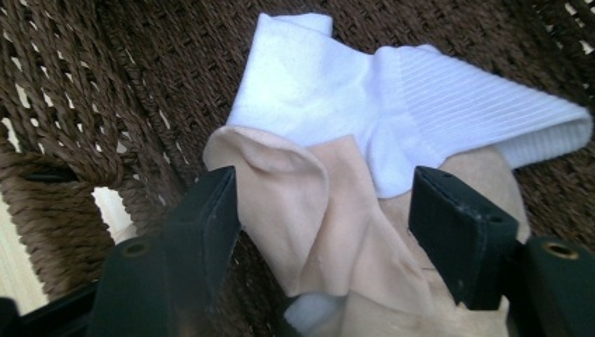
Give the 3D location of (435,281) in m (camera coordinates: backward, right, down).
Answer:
(-0.156, 0.071, 0.059)

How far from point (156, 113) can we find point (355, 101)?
0.13m

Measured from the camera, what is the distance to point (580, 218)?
0.573 ft

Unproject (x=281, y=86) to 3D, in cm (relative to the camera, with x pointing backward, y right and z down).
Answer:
(-18.4, -0.9, -4.9)

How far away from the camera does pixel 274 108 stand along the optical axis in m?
0.18

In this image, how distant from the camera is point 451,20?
193 millimetres

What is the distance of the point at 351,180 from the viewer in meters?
0.16

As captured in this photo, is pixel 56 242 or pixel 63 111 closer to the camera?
pixel 56 242

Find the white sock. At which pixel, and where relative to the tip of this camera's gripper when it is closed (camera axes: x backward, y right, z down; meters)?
(337, 90), offset (-0.073, 0.016, -0.054)

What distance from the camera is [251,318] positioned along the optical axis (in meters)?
0.18

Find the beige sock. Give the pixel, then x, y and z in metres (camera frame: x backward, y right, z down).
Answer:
(309, 204), at (-0.151, 0.006, 0.018)

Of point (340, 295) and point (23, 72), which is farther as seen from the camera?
point (340, 295)

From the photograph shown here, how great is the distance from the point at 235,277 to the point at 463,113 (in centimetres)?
16.2

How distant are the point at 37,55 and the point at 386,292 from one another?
0.19 meters

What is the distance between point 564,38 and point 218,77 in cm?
21.7

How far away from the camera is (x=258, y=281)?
18.6 cm

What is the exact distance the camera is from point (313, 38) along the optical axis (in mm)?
186

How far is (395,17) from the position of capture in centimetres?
19.6

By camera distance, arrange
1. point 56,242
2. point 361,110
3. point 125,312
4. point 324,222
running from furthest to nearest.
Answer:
point 361,110 > point 324,222 > point 56,242 > point 125,312
